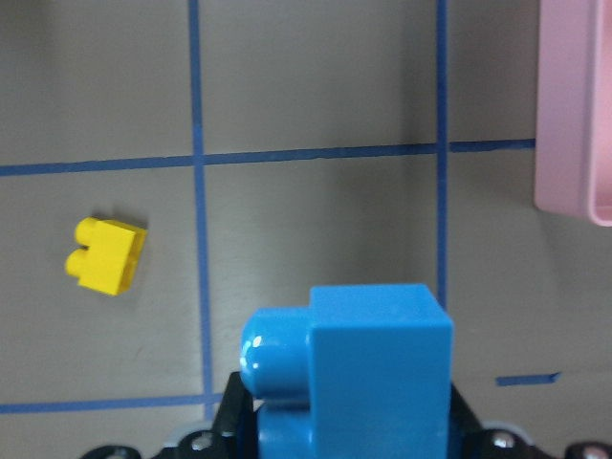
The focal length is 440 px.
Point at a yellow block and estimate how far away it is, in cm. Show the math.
Location: (105, 265)
Edges: (94, 289), (114, 221)
Size in pixels = sqrt((114 - 94)^2 + (289 - 221)^2) = 71 px
Real size ≈ 6.7 cm
Depth = focal length * real size / size in pixels = 440 * 6.7 / 71 = 41.5 cm
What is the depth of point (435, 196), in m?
0.443
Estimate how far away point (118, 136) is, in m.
0.435
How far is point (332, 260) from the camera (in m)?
0.447
